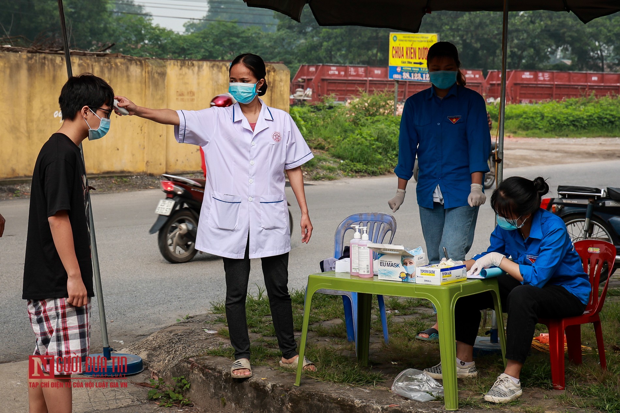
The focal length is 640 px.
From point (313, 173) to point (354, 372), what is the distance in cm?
1196

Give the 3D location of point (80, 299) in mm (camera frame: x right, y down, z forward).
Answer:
(-1005, 408, 2791)

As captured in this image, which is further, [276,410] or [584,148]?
[584,148]

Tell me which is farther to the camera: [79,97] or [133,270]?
[133,270]

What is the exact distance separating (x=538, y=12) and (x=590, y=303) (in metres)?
58.1

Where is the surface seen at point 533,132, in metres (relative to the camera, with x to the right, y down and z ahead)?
(10.00, -3.31, 28.61)

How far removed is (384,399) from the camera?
3.23m

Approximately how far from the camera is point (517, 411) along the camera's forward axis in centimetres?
306

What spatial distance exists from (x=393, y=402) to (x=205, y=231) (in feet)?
4.59

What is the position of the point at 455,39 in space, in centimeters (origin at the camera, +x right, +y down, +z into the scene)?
(1303, -1491, 5706)

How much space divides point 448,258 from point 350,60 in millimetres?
56659

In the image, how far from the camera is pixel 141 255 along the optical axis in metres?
7.75

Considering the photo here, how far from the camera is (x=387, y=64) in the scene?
5919 centimetres

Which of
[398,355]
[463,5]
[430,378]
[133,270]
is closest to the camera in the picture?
[430,378]

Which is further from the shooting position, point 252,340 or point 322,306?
point 322,306

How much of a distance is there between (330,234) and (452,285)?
19.6ft

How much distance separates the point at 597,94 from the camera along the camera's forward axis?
37031mm

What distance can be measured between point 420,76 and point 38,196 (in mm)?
17866

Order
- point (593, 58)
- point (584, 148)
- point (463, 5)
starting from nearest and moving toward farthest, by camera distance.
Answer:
1. point (463, 5)
2. point (584, 148)
3. point (593, 58)

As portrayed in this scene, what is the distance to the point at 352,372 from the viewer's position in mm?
3568

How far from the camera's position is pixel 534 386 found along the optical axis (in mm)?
3410

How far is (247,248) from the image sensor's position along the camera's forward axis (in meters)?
3.63

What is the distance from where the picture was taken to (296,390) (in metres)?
3.42
